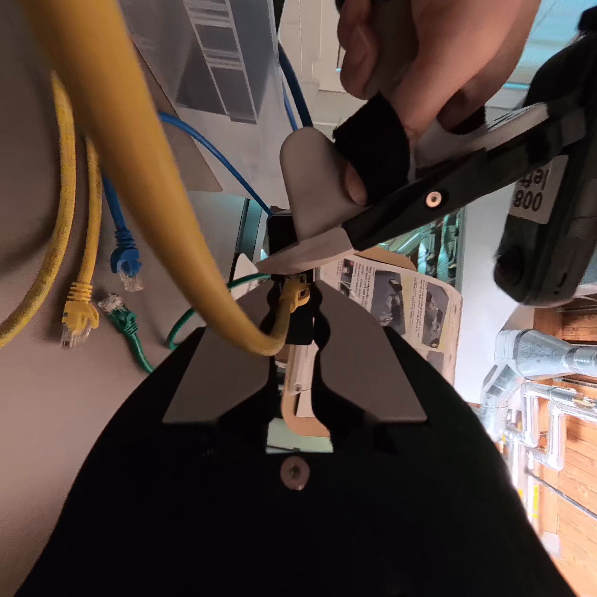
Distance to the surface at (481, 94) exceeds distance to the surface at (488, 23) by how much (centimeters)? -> 3.7 centimeters
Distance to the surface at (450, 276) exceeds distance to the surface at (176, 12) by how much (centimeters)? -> 337.2 centimeters
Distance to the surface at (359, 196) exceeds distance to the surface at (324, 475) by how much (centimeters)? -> 6.2 centimeters
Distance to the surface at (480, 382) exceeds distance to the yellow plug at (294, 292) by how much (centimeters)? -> 244.7 centimeters
